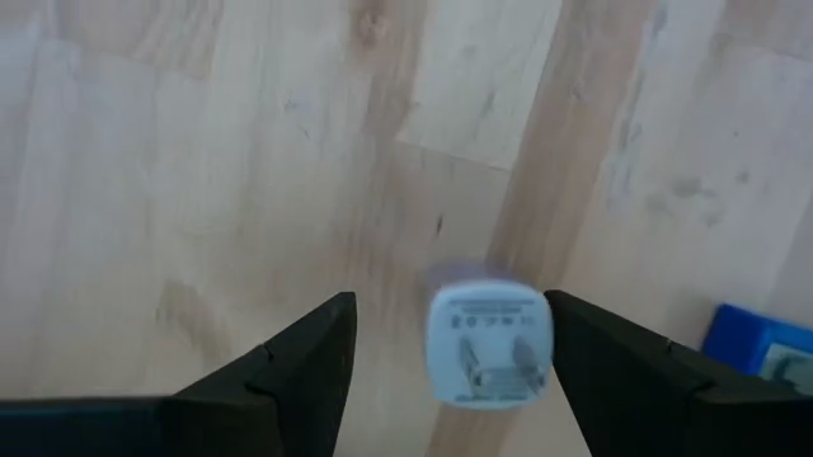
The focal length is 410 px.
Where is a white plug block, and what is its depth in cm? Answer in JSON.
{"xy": [489, 324], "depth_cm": 9.2}
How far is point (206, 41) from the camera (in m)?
0.115
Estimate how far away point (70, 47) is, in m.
0.114
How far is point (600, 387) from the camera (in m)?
0.079
